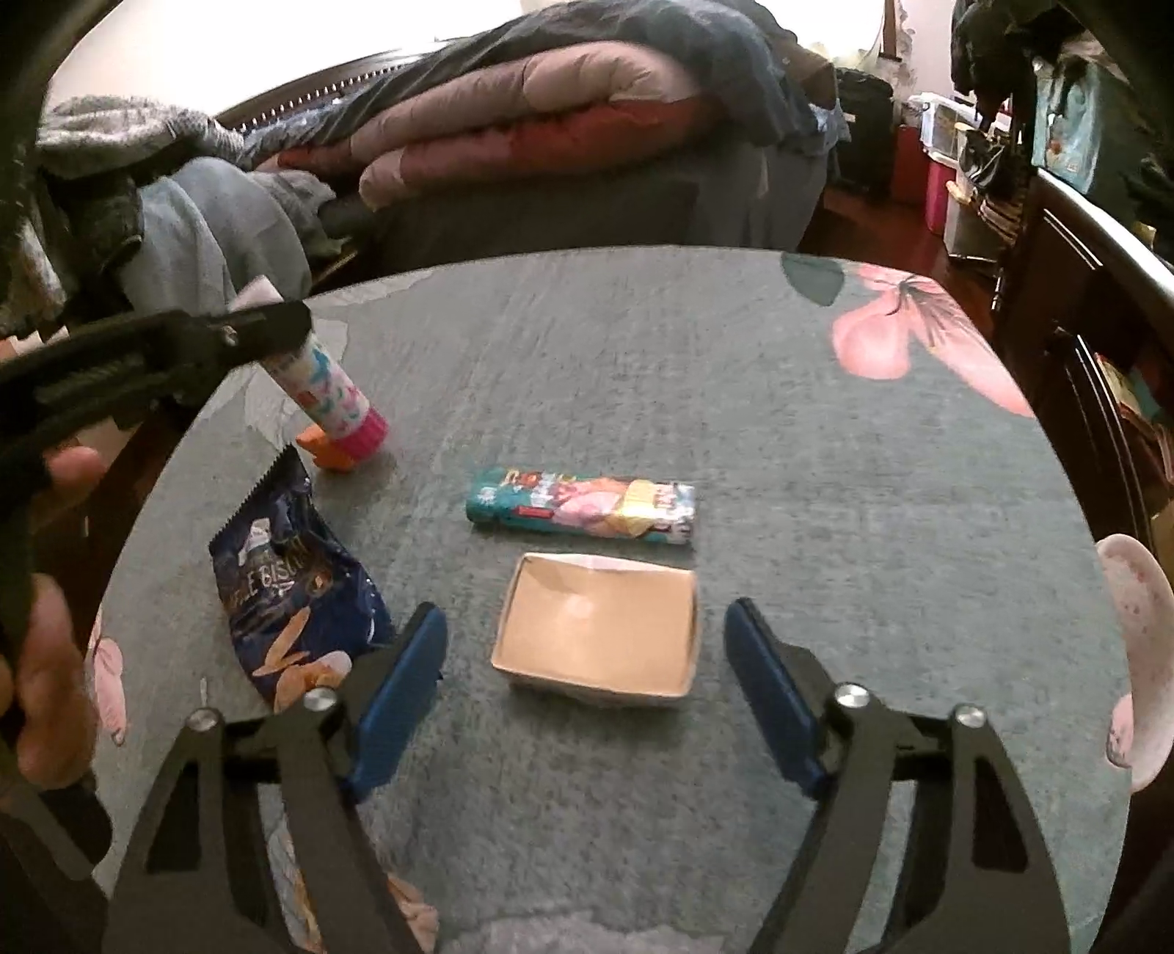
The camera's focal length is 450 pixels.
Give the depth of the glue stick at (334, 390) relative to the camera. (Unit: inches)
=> 5.8 inches
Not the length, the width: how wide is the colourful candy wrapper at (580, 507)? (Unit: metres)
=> 0.019 metres
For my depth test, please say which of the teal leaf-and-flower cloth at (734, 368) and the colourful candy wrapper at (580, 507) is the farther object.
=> the teal leaf-and-flower cloth
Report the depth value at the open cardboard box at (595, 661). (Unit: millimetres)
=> 108 millimetres
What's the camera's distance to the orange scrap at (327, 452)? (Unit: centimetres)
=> 17.5 centimetres
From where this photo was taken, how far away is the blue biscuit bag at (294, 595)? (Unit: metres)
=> 0.134 metres
